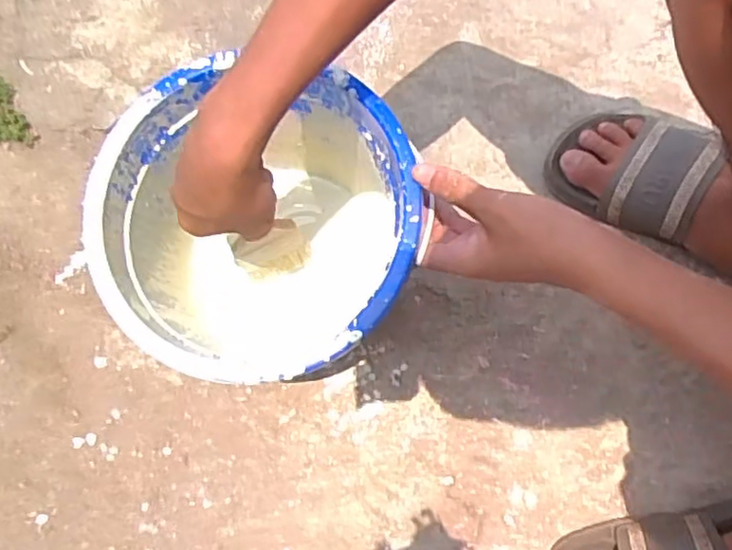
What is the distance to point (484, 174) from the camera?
64.4 cm

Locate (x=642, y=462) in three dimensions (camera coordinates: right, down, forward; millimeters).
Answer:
(256, 173, 591)

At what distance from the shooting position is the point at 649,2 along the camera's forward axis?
0.670m

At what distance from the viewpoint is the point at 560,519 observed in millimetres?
580

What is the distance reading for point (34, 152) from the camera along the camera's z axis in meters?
0.652

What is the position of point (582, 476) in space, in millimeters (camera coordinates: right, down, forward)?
(199, 185, 586)

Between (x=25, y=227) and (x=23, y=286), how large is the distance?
0.200 feet

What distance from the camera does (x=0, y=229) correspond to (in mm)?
636

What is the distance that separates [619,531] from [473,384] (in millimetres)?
174

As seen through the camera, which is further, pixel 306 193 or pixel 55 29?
pixel 55 29

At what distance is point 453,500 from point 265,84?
1.344ft

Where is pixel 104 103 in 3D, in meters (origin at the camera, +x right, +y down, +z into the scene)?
(-0.269, -0.176, 0.659)

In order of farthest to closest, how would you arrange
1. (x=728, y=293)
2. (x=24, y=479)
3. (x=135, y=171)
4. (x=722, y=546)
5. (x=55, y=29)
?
(x=55, y=29) > (x=24, y=479) > (x=722, y=546) > (x=135, y=171) > (x=728, y=293)

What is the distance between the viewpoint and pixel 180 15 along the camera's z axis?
68.2 cm

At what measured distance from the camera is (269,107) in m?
0.355

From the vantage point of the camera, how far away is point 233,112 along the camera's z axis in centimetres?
35.6

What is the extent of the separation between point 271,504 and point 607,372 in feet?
1.098

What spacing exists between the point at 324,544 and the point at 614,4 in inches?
24.20

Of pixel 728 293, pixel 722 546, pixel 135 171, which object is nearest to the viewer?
pixel 728 293

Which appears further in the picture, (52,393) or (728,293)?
(52,393)

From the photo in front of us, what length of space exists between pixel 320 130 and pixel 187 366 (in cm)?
28.7

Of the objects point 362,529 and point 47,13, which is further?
point 47,13

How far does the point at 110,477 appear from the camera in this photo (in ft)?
1.951
